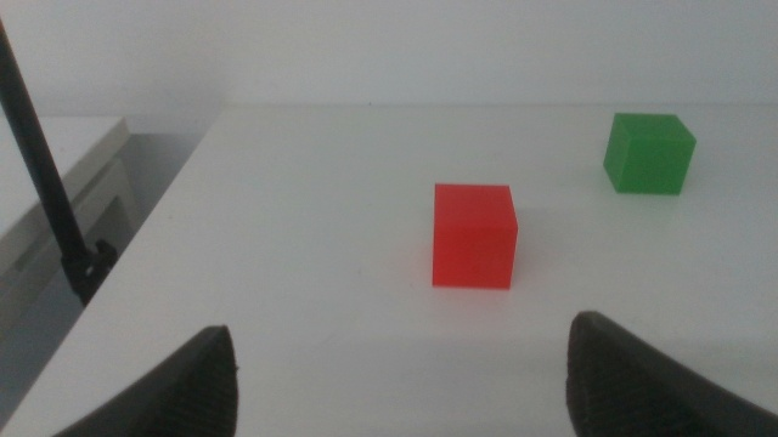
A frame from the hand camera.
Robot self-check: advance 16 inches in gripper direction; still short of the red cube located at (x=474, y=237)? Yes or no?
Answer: No
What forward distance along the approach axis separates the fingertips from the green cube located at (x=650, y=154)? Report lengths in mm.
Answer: 338
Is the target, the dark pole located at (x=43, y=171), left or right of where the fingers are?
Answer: left
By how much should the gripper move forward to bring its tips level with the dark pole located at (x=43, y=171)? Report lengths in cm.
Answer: 32.8
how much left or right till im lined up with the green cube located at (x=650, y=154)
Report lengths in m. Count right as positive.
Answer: 0.210
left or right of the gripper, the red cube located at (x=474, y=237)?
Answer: right
